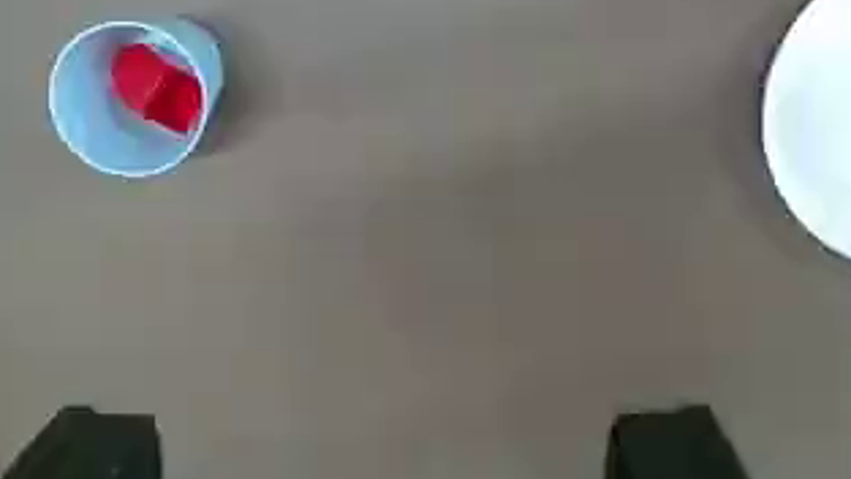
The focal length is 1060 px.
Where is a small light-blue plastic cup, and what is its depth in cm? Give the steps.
Pixel: (118, 142)
Edge pixels: (135, 23), (135, 178)
Span in pixels = 178 - 23 = 155 px
True span ~ 7.8 cm
Depth = focal length * true span / span in pixels = 1060 * 7.8 / 155 = 53.3 cm
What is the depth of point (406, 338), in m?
0.619
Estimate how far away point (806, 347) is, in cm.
62.0
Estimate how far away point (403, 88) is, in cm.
58.7
